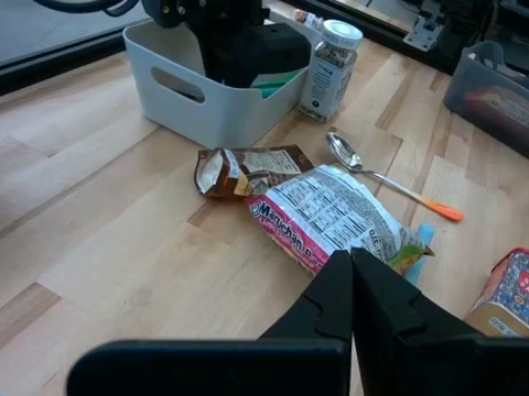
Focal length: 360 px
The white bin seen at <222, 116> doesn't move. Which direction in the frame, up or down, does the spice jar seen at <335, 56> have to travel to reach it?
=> down
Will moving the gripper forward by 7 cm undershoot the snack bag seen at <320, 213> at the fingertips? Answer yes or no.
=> yes
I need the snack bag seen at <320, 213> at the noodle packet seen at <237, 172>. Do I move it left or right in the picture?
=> left
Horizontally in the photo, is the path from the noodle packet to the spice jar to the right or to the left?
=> right
